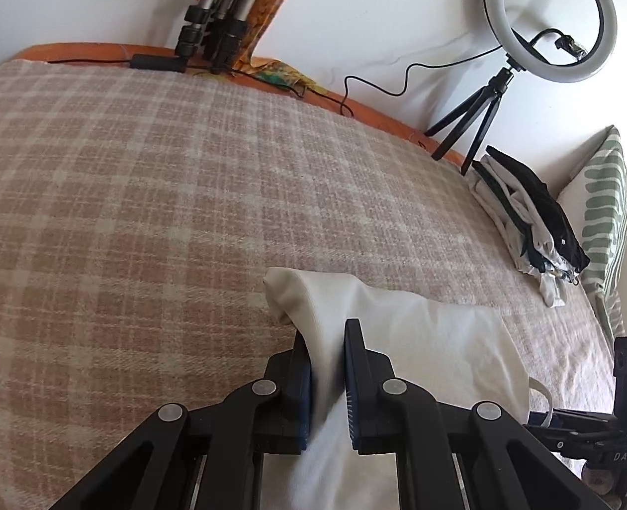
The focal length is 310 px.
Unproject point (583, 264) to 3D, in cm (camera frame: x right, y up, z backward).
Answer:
(49.8, -2.1, -39.8)

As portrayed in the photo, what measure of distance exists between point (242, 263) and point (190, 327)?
0.053 m

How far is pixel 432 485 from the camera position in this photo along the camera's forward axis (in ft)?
0.139

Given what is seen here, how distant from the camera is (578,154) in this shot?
0.625 metres

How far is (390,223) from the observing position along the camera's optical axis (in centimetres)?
27.8

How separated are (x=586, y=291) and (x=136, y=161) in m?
1.002

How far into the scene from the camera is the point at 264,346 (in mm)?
158

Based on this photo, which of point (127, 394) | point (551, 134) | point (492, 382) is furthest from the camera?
point (551, 134)

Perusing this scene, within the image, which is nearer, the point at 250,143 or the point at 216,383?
the point at 216,383

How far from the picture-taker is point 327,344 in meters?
0.100

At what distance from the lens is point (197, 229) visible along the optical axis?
18.1 cm

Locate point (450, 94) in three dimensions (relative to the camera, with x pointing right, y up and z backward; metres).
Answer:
(0.242, 0.286, -0.450)

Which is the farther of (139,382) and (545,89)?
(545,89)

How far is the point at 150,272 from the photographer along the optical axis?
0.151 metres

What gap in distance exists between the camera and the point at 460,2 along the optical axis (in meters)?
0.296

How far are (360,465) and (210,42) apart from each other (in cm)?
43.3

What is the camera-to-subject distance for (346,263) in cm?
22.1

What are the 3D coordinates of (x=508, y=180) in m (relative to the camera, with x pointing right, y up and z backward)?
(0.296, 0.113, -0.384)

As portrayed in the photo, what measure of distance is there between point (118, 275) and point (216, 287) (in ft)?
0.187

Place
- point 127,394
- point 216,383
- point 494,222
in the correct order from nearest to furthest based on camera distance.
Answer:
point 127,394, point 216,383, point 494,222

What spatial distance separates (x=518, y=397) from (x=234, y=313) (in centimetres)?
22.0

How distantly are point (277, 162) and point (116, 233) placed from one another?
0.147 m

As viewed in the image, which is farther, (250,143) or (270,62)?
(270,62)
